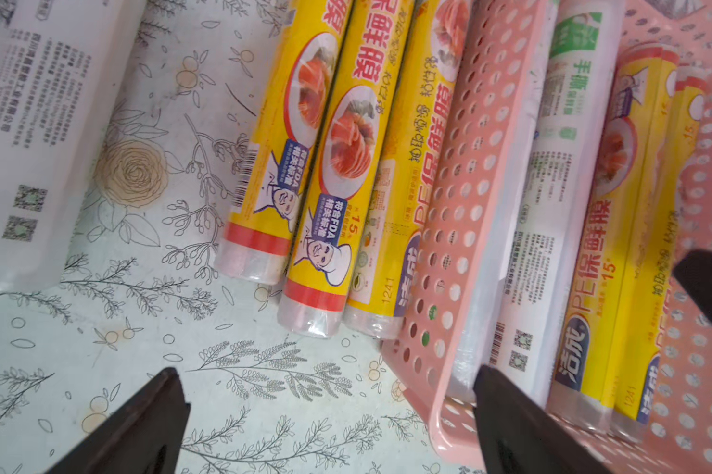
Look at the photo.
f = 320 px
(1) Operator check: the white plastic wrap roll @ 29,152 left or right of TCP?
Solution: Hmm, left.
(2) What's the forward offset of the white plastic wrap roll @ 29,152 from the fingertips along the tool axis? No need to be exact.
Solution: Approx. 7 centimetres.
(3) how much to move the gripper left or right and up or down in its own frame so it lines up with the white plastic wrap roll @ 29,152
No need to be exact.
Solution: It's 14 centimetres left and 4 centimetres up.
